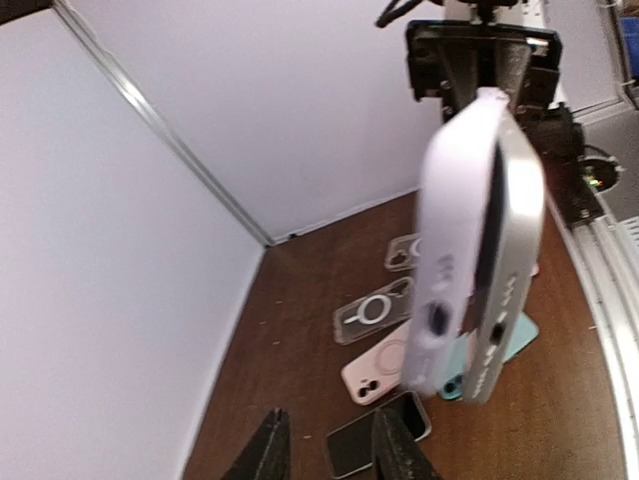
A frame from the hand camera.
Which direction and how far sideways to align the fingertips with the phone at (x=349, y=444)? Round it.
1 inch to the right.

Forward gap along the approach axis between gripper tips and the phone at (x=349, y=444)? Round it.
Approx. 8 inches.

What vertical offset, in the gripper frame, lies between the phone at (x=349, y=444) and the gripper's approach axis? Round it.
12 inches down.

